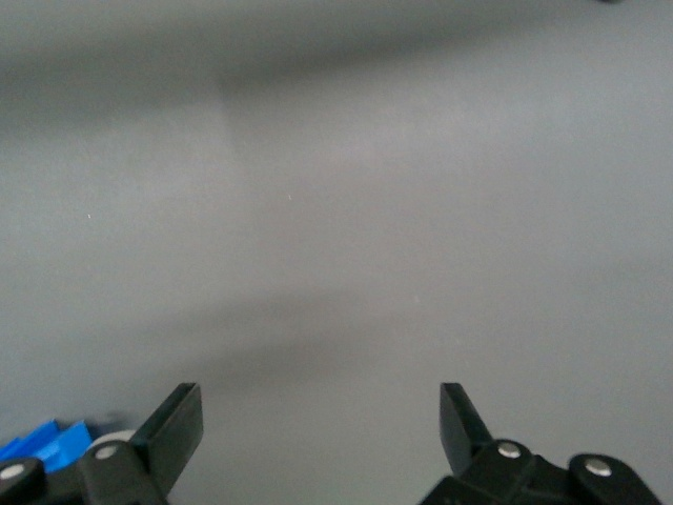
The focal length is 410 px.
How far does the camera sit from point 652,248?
0.56 meters

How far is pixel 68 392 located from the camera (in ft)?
1.93

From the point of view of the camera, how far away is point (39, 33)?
0.50 metres

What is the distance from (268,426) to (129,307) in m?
0.26

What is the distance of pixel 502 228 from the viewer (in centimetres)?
54.9

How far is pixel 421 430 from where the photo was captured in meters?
0.60

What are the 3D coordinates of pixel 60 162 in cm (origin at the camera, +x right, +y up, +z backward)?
(-36.5, 12.0, -52.8)

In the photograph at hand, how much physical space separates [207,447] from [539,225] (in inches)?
22.70

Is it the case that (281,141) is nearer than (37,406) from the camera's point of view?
Yes

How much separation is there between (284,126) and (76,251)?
33.1 centimetres

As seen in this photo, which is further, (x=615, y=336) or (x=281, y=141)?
(x=615, y=336)

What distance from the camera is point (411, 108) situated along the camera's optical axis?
519 mm

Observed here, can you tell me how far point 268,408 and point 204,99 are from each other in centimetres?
43.7

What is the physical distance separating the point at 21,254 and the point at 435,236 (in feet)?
1.85

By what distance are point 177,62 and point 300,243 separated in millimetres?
275

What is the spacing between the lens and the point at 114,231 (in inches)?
21.46

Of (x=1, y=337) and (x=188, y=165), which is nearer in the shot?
(x=188, y=165)

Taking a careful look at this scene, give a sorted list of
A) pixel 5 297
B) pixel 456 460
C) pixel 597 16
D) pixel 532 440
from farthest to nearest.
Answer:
pixel 532 440 > pixel 5 297 > pixel 597 16 > pixel 456 460

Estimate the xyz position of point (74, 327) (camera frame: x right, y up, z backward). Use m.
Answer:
(-0.375, -0.104, -0.570)

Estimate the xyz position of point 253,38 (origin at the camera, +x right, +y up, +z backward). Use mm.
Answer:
(-106, 268, -503)

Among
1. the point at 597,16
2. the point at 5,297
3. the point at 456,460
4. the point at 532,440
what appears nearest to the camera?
the point at 456,460

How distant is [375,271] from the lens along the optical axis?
55.8 centimetres

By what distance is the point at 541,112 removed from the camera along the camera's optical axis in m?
0.52
